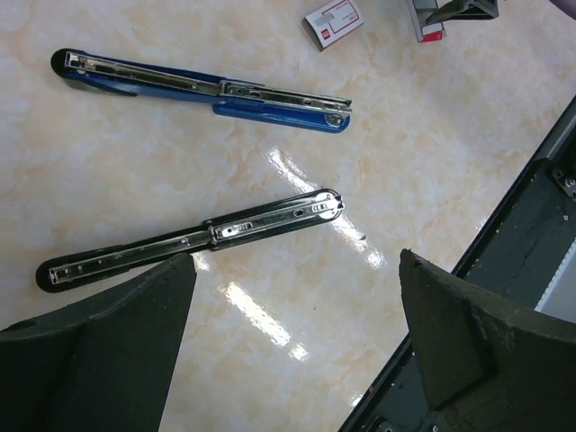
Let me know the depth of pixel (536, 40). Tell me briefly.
52.7 centimeters.
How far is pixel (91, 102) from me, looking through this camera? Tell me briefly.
It's about 32.3 centimeters away.
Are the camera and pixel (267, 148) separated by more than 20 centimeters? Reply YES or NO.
YES
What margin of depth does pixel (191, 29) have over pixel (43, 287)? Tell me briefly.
Estimated 7.1 centimeters.
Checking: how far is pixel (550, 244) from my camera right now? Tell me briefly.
I'd estimate 49.5 centimeters.
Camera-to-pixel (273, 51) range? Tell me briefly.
Somewhere near 38.6 centimeters.
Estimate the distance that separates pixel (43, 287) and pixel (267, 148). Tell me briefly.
Looks like 23.9 centimeters.
